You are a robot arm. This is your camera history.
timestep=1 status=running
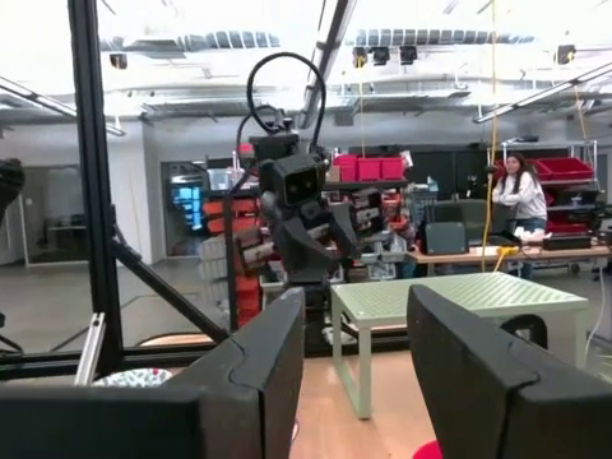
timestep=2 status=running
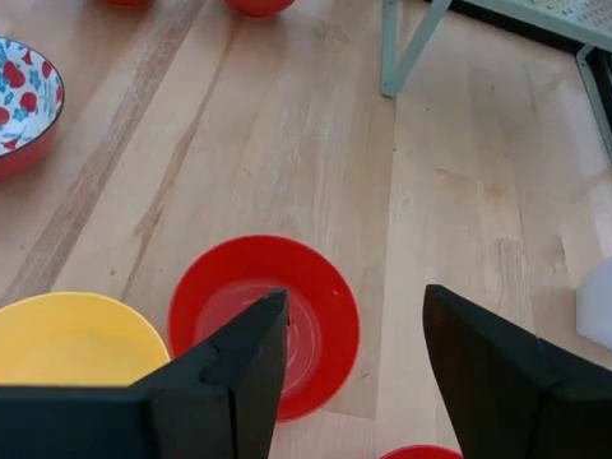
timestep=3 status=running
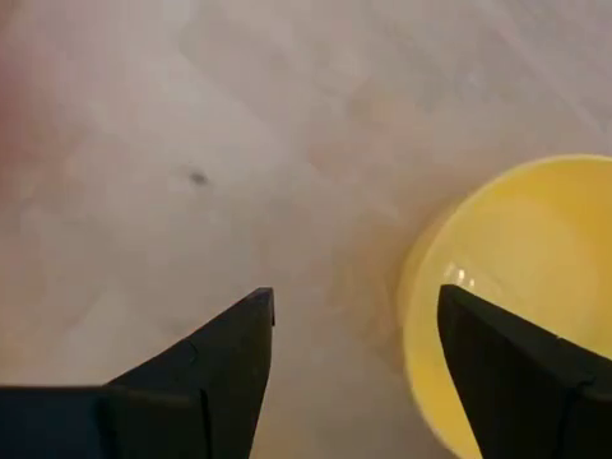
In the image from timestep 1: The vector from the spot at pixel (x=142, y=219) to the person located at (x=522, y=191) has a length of 4.05 metres.
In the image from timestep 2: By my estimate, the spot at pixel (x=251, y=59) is 0.43 metres from the camera.
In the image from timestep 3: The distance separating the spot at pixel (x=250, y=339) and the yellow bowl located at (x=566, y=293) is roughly 0.17 metres.
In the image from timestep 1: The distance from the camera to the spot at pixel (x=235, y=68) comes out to 4.36 metres.
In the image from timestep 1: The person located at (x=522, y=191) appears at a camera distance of 3.11 metres.
